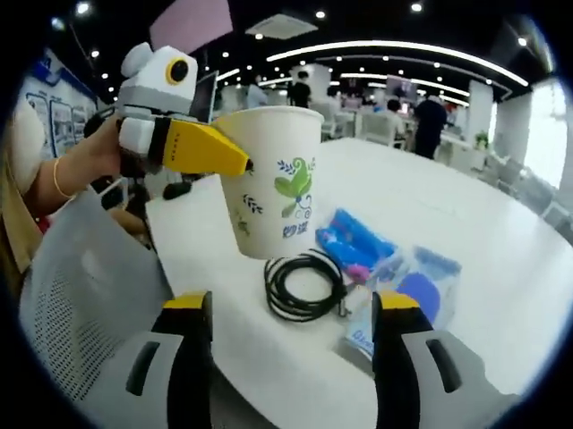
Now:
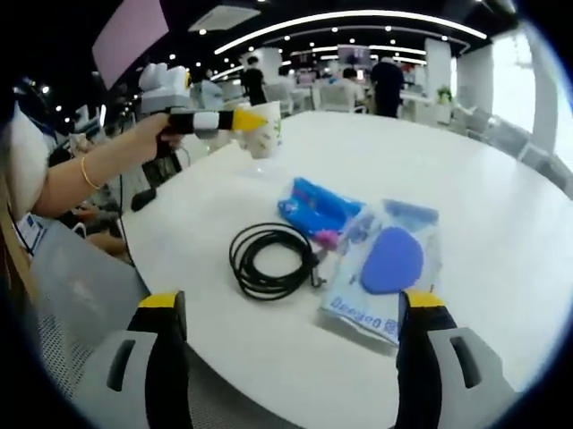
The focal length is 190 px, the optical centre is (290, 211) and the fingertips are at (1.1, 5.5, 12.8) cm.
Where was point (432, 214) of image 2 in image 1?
[456, 267]
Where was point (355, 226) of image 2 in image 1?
[385, 266]
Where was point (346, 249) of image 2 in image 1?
[374, 286]
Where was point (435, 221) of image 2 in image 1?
[457, 273]
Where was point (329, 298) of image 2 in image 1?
[351, 330]
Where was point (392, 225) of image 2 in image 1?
[418, 271]
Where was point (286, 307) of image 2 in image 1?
[311, 331]
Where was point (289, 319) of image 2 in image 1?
[312, 343]
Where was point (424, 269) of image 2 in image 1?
[439, 315]
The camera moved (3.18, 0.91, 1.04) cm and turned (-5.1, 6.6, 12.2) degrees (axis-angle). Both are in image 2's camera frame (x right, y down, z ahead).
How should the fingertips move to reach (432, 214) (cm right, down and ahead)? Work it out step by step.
In image 1: (456, 267)
Lens distortion: too large to triangulate
Depth by eye ≈ 22.8 cm
Right of the camera ≈ 21.5 cm
Down from the camera ≈ 0.6 cm
From the fingertips = (right, down, depth) − fingertips = (21.5, 0.6, 22.8) − (1.1, 5.5, 12.8) = (20.4, -4.9, 10.0) cm
Between the fingers? no
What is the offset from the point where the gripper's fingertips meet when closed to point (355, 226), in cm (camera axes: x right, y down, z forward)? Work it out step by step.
In image 1: (385, 266)
Lens distortion: too large to triangulate
Depth by eye ≈ 24.7 cm
Right of the camera ≈ 8.9 cm
Down from the camera ≈ 2.1 cm
From the fingertips = (right, down, depth) − fingertips = (8.9, 2.1, 24.7) − (1.1, 5.5, 12.8) = (7.8, -3.4, 11.9) cm
Between the fingers? no
